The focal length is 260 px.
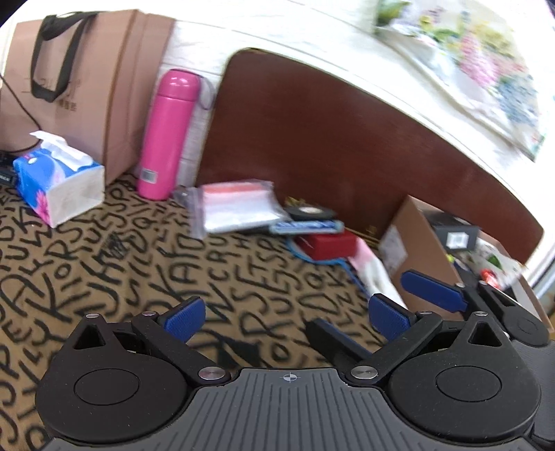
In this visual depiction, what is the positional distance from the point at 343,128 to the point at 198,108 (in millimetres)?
227

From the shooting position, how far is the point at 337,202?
1.418ft

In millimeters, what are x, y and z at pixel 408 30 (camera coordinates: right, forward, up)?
(171, 250, 291)

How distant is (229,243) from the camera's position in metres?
0.335

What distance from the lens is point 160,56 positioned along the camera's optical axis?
0.949ft

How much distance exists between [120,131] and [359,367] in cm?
39.2

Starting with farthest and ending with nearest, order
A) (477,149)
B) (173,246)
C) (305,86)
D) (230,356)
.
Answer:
(477,149) > (305,86) > (173,246) > (230,356)

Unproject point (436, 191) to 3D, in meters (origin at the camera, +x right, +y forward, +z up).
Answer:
(0.272, 0.412, 0.080)

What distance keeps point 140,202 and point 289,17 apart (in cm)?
35.2

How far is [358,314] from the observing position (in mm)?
318

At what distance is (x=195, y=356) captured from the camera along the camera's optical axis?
6.7cm

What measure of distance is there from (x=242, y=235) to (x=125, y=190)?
0.656ft

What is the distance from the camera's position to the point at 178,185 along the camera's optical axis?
39.4 cm

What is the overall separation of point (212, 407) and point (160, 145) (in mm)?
363

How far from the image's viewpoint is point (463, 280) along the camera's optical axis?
30.9 centimetres

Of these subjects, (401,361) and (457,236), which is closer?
(401,361)

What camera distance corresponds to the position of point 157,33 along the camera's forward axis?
9.81 inches

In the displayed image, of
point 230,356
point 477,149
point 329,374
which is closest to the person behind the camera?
point 329,374

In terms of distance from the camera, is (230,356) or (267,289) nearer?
(230,356)

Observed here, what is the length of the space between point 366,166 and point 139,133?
1.229ft

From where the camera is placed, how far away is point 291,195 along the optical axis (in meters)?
0.427

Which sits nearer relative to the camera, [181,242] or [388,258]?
[181,242]

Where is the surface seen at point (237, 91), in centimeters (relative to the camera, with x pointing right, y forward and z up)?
(-7.4, 33.6, 21.3)
